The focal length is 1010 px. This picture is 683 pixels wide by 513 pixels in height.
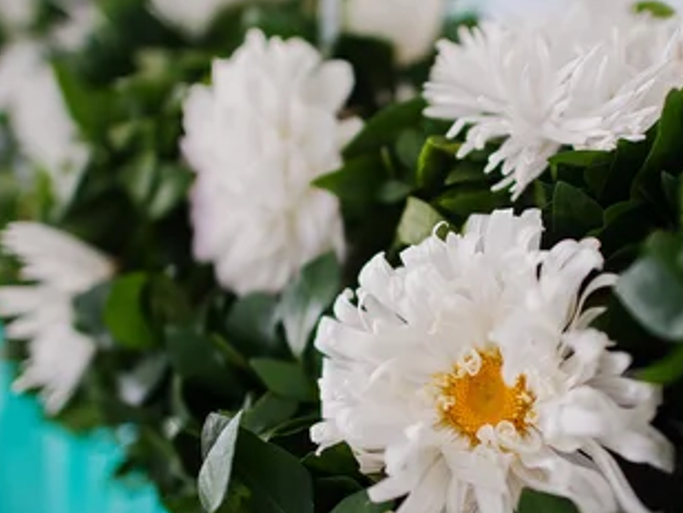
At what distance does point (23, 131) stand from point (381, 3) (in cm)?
34

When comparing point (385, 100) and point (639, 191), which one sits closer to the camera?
point (639, 191)

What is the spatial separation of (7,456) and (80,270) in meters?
0.50

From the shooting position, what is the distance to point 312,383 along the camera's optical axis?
422 mm

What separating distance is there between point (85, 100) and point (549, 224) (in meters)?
0.37

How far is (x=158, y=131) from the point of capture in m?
0.61

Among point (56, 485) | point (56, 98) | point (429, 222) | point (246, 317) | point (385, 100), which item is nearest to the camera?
point (429, 222)

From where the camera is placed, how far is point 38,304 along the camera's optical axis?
582 mm

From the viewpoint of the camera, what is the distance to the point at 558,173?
38 cm

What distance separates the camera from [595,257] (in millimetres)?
312

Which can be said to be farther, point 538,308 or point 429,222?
point 429,222

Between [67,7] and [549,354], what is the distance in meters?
0.77

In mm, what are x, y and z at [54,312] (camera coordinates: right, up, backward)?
(-158, -32, -576)

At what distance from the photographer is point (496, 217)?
338 millimetres

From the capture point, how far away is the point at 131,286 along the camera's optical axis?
53 cm

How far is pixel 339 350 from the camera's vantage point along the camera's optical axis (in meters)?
0.34

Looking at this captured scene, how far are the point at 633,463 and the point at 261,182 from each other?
229mm

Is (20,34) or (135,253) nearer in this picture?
(135,253)

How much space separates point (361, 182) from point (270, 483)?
17cm

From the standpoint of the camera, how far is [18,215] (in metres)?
0.73

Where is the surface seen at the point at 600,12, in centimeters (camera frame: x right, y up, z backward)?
(14, 13, -55)

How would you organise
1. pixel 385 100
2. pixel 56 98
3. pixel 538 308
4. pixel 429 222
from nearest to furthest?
pixel 538 308 → pixel 429 222 → pixel 385 100 → pixel 56 98

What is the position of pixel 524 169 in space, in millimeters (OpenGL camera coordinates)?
(70, 33, -383)
